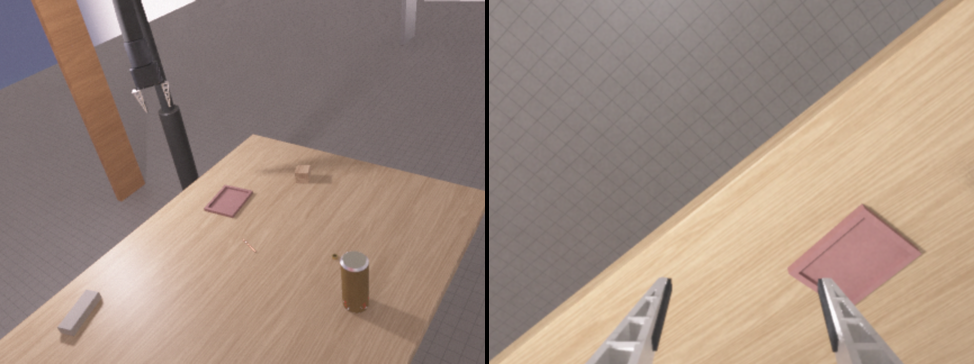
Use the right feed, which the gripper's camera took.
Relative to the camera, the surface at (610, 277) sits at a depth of 0.502 m.
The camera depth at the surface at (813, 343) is 0.566 m.
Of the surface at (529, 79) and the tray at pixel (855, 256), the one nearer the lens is the tray at pixel (855, 256).
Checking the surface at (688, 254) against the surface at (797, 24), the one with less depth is the surface at (688, 254).
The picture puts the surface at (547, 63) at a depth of 1.117 m.
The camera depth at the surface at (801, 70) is 1.133 m.
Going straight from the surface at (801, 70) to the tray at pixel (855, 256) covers 0.757 m.
